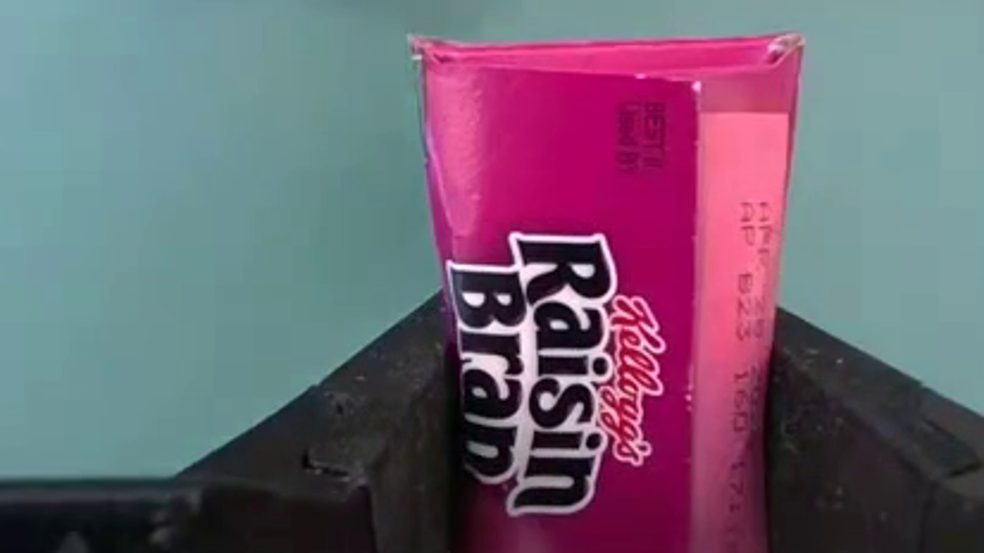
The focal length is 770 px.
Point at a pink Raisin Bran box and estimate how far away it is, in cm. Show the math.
Location: (606, 144)
Edge pixels: (452, 324), (771, 320)
Span in the image = √((771 - 452)² + (324 - 320)²) = 319 px
Physical span ≈ 3.4 cm
Depth = focal length × physical span / span in the image = 770 × 3.4 / 319 = 8.2 cm
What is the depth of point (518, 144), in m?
0.08
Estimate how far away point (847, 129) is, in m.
0.25
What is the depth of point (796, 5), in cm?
24.6
